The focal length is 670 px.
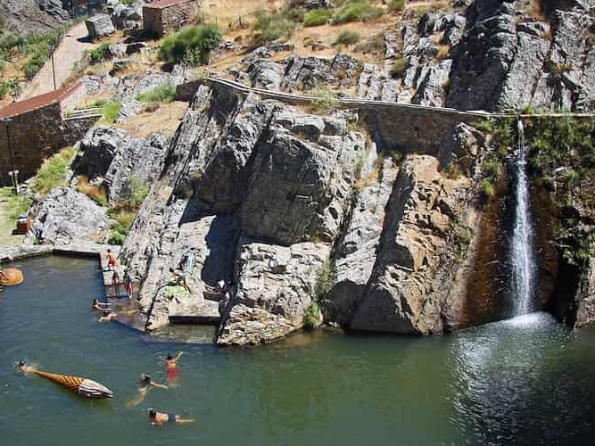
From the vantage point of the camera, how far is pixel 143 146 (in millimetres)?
31599

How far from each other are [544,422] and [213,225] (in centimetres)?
1390

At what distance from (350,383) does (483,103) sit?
42.5 feet

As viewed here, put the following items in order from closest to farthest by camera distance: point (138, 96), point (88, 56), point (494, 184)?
1. point (494, 184)
2. point (138, 96)
3. point (88, 56)

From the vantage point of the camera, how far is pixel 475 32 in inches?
1127

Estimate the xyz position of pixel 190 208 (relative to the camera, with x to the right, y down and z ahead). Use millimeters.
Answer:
(-4321, -593, 26969)

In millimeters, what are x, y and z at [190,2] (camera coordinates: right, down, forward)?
(-6926, -14263, 43402)

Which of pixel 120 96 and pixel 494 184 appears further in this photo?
pixel 120 96

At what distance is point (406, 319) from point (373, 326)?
1109 mm

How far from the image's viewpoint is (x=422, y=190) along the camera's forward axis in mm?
22491

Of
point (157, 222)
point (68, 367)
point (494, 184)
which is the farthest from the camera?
point (157, 222)

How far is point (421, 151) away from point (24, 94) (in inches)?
1130

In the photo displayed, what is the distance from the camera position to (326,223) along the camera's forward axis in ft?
76.5

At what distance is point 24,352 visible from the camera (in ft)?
65.6

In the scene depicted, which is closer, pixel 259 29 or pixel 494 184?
pixel 494 184

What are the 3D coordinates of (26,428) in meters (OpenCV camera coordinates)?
(-6.84, 5.19, 16.65)

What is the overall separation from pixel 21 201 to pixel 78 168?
309cm

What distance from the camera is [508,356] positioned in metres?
20.0

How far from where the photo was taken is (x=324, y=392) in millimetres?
18799

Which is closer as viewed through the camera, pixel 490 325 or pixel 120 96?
pixel 490 325

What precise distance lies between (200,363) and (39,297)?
7518 mm

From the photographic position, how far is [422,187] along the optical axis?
2252 cm

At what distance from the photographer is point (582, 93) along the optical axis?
2578cm
